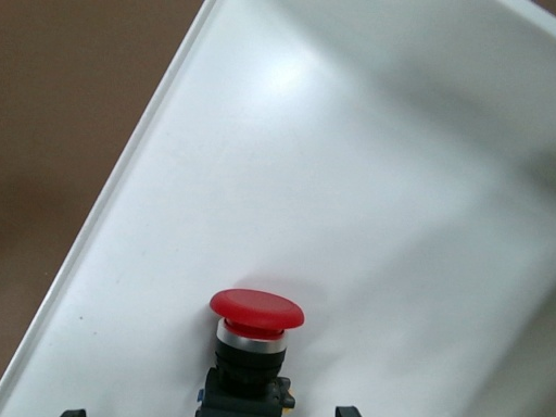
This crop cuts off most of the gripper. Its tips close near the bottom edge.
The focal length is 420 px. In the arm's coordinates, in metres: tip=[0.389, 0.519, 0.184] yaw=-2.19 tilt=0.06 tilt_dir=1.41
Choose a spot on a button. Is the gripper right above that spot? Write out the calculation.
Button: at (247, 386)
Spot straight below the gripper: (212, 411)
Offset right in the picture ≈ 0.013 m
Offset up in the picture ≈ 0.009 m
Picture right, in the arm's axes = (cos(yaw), sin(yaw)) = (cos(-2.19), sin(-2.19)) = (-0.580, -0.814)
Picture up, in the arm's axes = (-sin(yaw), cos(yaw)) = (0.814, -0.580)
Move = offset right × picture right + offset up × picture up = 0.013 × (-0.580, -0.814) + 0.009 × (0.814, -0.580) = (0.000, -0.016) m
Goal = tip + move = (0.389, 0.519) + (0.000, -0.016) = (0.389, 0.503) m
Length of the move = √(0.000² + (-0.016)²) = 0.016 m
Lined up (within 0.02 m)? 0.016 < 0.02, so yes
